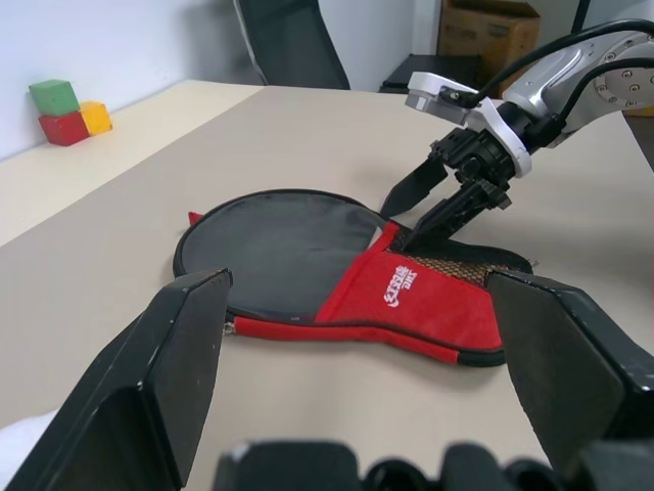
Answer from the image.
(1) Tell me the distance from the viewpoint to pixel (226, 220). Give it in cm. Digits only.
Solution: 37.2
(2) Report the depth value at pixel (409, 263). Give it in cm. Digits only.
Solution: 29.4
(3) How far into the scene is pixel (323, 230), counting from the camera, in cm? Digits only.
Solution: 35.5
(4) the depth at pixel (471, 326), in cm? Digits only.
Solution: 24.9
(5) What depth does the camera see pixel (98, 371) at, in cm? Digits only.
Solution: 6.1
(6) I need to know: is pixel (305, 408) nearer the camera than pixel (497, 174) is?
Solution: Yes
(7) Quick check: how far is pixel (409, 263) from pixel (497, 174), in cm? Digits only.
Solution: 9.6
